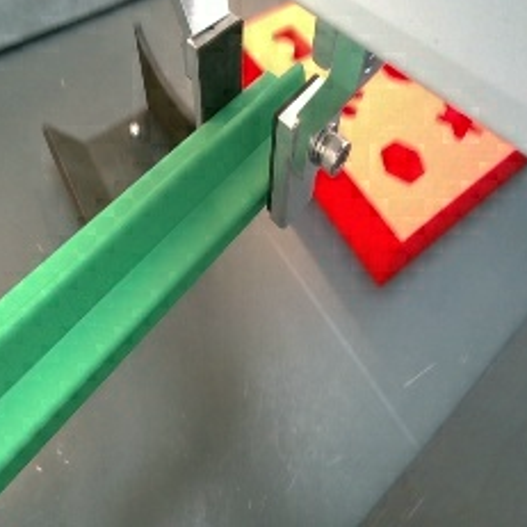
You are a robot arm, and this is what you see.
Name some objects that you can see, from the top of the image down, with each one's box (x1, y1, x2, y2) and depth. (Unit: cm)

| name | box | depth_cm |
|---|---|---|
| red shape sorting board | [244, 5, 527, 285] | 28.3 |
| dark metal bracket | [43, 25, 196, 221] | 33.0 |

